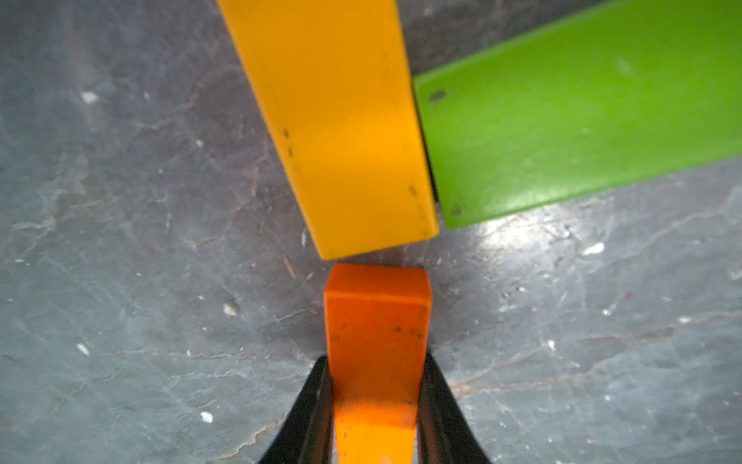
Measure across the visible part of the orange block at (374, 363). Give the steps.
Real size ≈ 2.9 cm
Endpoints: (329, 363), (423, 363)
Size in pixels = 423 − 329 = 94 px
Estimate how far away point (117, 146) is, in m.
0.07
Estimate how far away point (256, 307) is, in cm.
9.1
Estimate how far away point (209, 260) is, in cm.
8.5
